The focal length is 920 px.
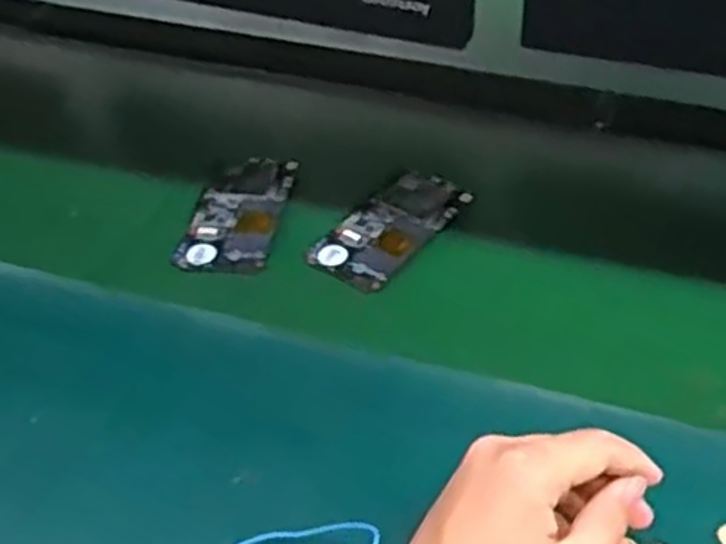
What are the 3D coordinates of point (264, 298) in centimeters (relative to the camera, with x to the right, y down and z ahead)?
(-6.8, 1.9, 67.4)

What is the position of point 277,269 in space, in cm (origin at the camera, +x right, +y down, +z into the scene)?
(-5.8, -0.2, 66.4)

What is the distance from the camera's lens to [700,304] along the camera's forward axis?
0.599 metres

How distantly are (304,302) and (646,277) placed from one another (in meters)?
0.237

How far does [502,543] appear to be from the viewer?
0.380 meters

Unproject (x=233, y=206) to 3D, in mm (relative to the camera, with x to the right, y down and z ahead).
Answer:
(-94, -49, 702)

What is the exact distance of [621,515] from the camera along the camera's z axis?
404 millimetres

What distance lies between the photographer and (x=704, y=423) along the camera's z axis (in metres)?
0.518

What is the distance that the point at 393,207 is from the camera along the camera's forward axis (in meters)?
0.682

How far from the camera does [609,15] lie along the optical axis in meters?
0.667

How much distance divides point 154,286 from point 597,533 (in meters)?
0.406

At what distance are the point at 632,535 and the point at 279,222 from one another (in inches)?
13.58

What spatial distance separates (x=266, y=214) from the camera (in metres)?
0.708

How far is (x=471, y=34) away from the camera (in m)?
0.751

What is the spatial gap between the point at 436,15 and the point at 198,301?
11.51 inches

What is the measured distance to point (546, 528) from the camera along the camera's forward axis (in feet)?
1.267
